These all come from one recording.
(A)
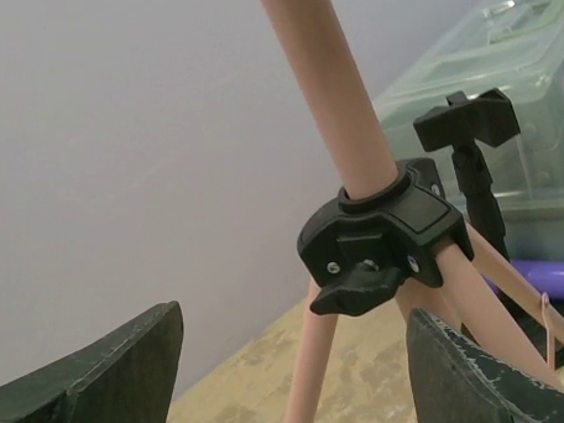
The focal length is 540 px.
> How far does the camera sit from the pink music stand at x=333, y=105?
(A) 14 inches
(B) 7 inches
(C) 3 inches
B
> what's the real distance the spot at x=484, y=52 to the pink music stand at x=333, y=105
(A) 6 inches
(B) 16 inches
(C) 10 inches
B
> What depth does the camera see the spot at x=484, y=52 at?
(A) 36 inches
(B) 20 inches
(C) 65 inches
B
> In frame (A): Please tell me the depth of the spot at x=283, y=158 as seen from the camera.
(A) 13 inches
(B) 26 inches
B
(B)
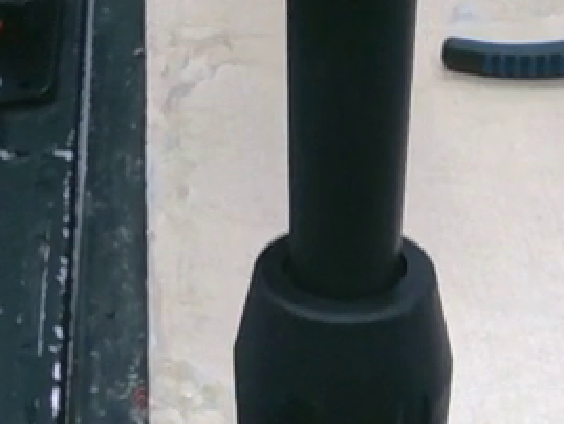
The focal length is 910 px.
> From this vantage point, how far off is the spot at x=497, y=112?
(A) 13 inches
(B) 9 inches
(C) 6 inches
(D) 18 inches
D
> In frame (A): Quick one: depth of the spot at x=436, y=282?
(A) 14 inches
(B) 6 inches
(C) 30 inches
B
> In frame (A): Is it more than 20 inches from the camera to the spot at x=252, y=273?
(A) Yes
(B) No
A
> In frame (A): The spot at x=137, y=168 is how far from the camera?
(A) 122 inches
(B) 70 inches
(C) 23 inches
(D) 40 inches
C
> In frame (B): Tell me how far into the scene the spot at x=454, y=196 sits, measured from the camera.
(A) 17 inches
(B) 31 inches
A
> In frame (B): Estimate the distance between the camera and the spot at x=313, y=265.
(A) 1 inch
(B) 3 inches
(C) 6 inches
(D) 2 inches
B
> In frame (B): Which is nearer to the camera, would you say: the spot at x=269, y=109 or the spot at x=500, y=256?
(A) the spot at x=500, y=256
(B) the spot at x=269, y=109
A
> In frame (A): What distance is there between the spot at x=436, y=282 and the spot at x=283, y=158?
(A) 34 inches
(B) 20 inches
B
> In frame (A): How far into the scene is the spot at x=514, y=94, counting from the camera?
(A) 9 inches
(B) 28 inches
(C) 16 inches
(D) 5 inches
C
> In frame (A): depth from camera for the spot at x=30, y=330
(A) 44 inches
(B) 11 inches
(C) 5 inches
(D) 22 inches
D
